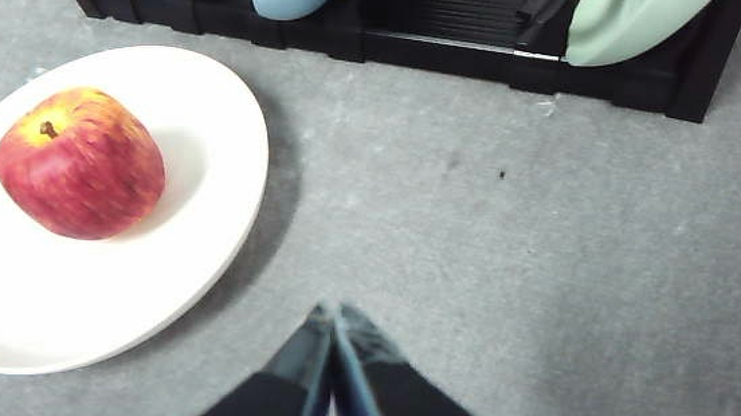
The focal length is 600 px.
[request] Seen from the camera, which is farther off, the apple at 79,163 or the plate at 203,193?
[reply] plate
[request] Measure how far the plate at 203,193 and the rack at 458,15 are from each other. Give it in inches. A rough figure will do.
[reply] 7
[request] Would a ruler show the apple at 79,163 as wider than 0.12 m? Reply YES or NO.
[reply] NO
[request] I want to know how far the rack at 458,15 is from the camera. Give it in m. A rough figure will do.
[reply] 0.36
